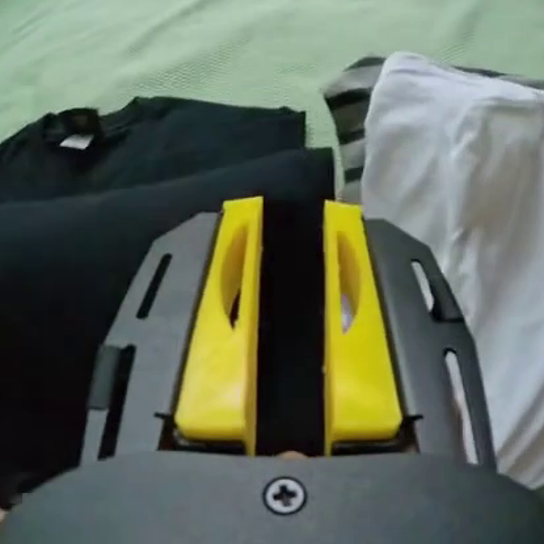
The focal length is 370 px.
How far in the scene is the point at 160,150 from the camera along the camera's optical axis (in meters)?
0.46

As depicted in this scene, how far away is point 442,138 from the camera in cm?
25.5

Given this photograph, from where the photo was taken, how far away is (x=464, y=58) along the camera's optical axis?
0.48 m

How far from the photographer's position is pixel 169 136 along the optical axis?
18.38 inches

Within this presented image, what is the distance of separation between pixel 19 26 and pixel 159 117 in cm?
69.8

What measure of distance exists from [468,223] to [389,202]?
0.211 feet

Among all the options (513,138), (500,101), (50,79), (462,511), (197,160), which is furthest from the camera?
(50,79)

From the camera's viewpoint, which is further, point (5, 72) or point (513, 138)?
point (5, 72)

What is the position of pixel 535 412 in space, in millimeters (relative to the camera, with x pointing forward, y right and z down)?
(242, 209, 122)

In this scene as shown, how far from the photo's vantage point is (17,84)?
58.3 cm

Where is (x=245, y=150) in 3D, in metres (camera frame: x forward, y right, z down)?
(0.439, -0.034, -0.151)

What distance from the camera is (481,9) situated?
533 millimetres

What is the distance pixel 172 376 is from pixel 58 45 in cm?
86.4

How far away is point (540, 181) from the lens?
281mm

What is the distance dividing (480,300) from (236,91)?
431mm

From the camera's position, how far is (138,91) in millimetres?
519

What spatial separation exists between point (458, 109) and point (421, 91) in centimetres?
3.9

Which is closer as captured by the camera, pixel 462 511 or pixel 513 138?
pixel 462 511

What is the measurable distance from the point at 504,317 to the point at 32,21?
1.15m

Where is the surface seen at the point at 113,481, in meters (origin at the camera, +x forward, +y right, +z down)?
(0.051, -0.025, 0.034)

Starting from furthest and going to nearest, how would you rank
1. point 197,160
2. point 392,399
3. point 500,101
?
point 197,160 → point 500,101 → point 392,399

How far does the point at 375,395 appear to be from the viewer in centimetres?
6.8
